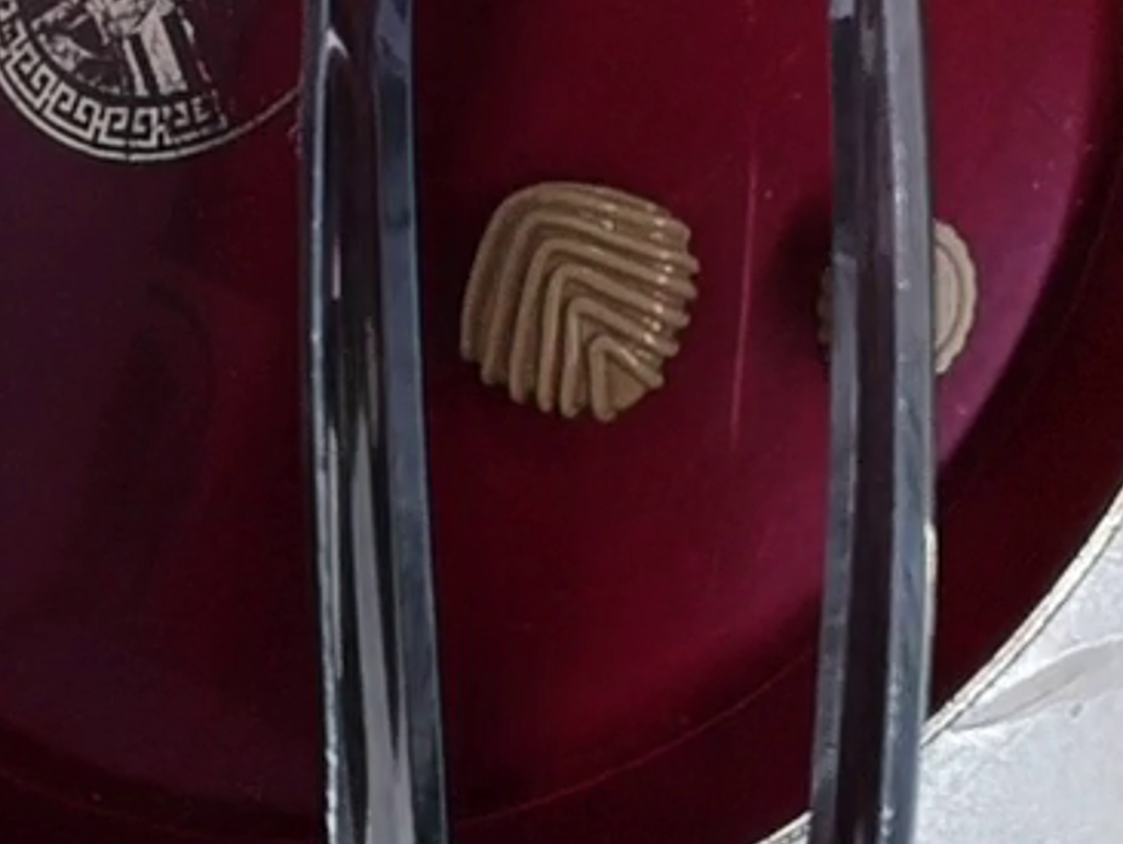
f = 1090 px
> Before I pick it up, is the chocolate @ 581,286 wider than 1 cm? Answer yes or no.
Yes.
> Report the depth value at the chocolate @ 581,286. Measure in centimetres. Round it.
About 13 cm.
